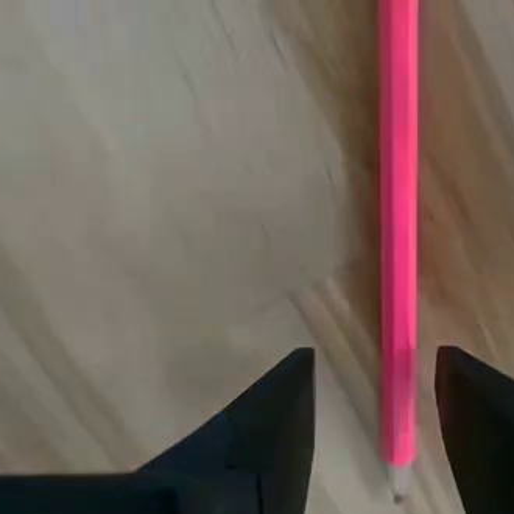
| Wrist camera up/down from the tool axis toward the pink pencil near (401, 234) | up |
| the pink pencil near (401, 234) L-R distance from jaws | 4 millimeters to the right |
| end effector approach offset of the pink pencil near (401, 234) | 10 millimeters |
